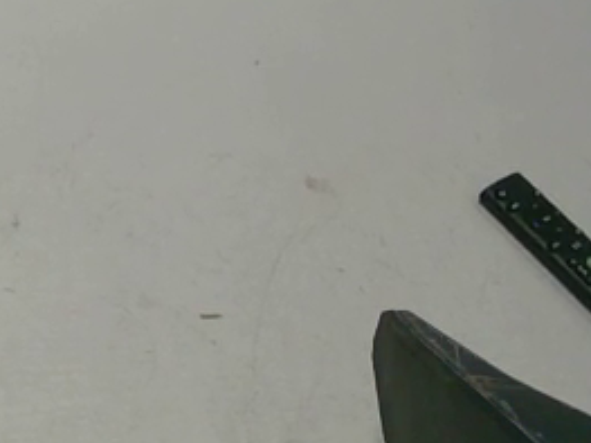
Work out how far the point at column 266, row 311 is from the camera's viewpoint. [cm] Roughly 50.2 cm.
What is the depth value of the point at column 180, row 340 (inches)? About 18.7 in.
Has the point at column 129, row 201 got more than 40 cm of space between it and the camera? Yes.
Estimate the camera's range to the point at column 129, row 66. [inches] Looks like 23.6 in.
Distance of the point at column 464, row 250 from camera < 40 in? Yes.
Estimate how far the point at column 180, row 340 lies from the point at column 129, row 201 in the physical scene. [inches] Straight line: 3.9 in.
